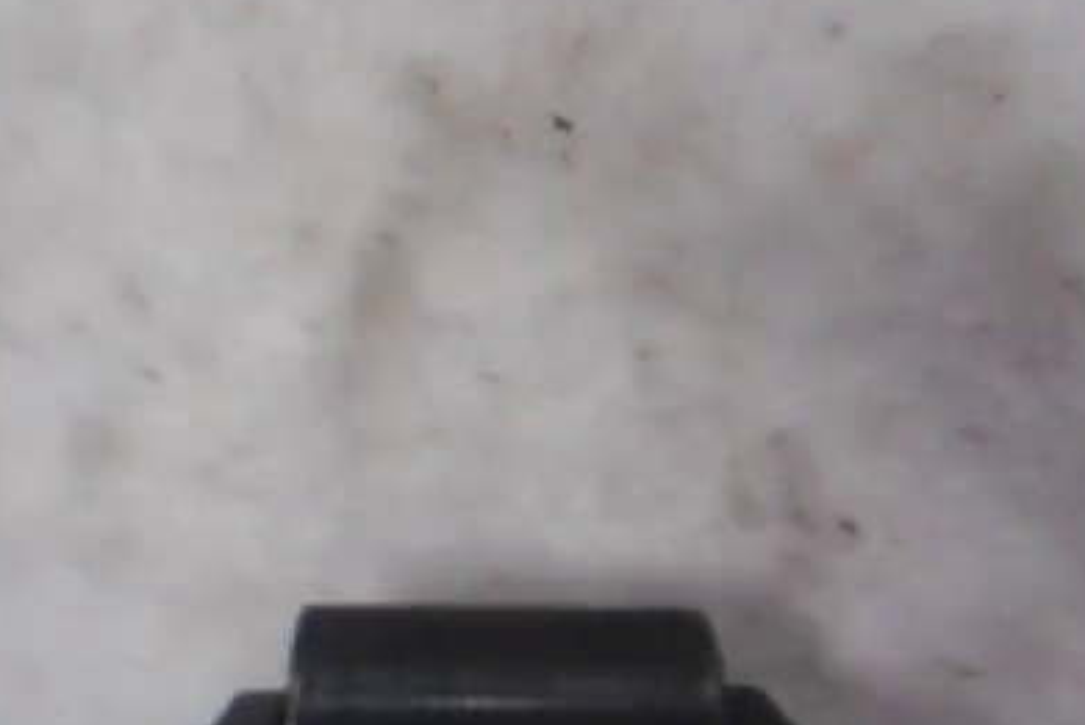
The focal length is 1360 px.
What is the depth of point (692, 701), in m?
0.108
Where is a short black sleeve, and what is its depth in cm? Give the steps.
Pixel: (500, 712)
Opposite edges: (287, 714), (722, 717)
Size in pixels = √((722 - 287)² + (717 - 714)²) = 435 px
True size ≈ 3.4 cm
Depth = focal length · true size / size in pixels = 1360 · 3.4 / 435 = 10.6 cm
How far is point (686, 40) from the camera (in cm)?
11.2
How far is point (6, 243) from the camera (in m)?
0.117
